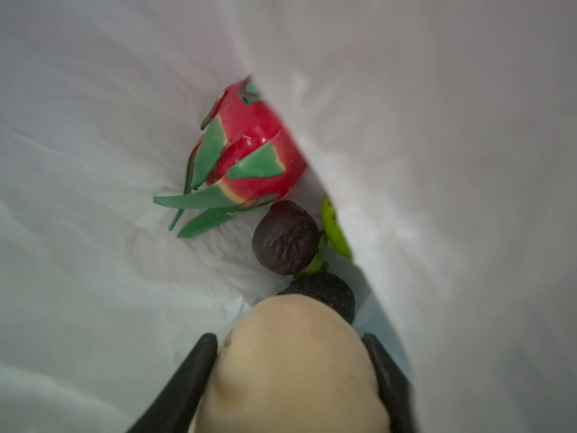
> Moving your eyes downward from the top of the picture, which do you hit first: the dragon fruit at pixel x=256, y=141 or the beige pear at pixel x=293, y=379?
The dragon fruit
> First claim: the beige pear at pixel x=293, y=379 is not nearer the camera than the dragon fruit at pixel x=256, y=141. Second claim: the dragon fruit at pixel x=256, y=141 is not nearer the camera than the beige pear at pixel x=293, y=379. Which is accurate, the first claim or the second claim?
The second claim
